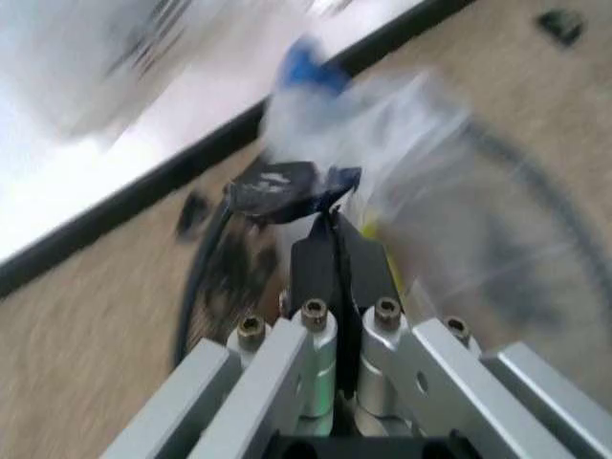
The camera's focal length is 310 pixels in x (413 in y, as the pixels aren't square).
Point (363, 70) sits 0.523 meters from the camera.
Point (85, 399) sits 0.413 meters from the camera.
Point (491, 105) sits 0.497 meters from the camera.
